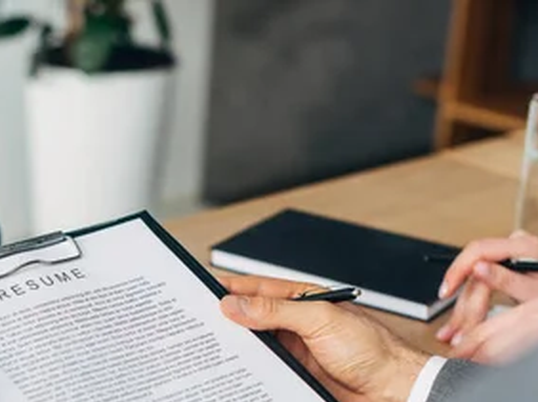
- Looking at this photo, what's the depth of the black notebook at pixel (344,260), in centimeters?
- 154 cm.
